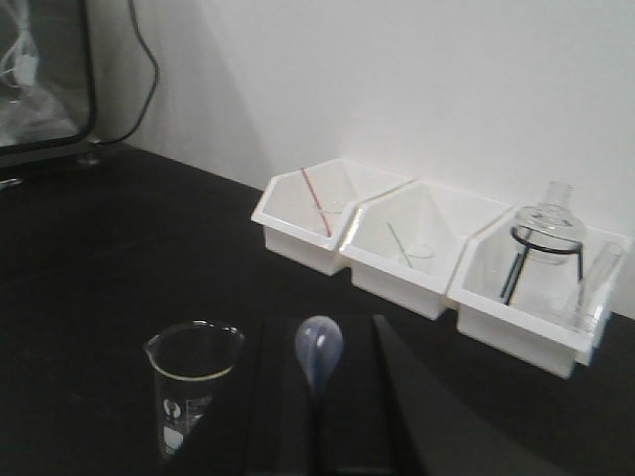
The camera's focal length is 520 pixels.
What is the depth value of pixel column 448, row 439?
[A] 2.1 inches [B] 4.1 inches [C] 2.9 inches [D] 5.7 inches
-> C
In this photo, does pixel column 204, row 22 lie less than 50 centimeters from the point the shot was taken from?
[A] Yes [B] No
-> B
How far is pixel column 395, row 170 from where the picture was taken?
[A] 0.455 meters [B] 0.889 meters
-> B
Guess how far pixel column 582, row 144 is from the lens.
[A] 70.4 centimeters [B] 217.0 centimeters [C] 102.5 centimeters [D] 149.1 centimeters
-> A
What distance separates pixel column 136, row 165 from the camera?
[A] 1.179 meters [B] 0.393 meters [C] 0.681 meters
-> A
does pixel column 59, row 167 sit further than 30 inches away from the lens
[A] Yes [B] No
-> A
